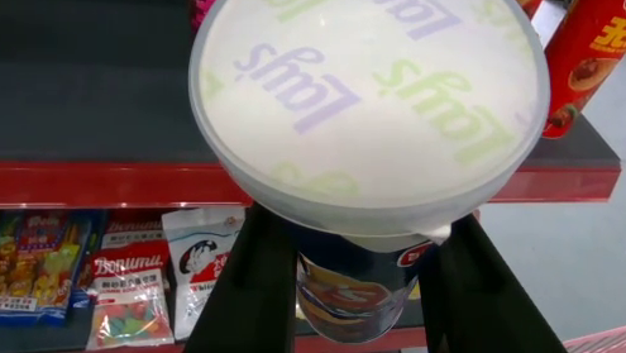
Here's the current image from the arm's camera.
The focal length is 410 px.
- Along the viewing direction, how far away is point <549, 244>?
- Approx. 153.7 cm.
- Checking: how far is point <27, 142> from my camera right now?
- Approx. 35.0 cm.
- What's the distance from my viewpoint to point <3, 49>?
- Approx. 44.3 cm.
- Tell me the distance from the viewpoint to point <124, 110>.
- Approx. 39.4 cm.
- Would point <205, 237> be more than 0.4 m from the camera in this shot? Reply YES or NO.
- YES.
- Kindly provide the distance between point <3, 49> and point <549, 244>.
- Approx. 167.4 cm.
